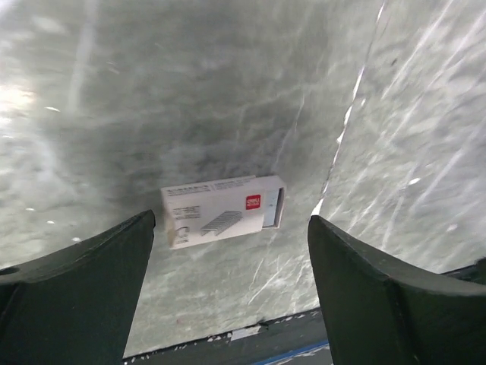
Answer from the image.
Input: Is the small cardboard staple box at (211, 211) on the gripper's right or left side?
Output: Left
Input: Determine the axial distance between the fingertips and the small cardboard staple box at (211, 211).
Output: 0.6 cm
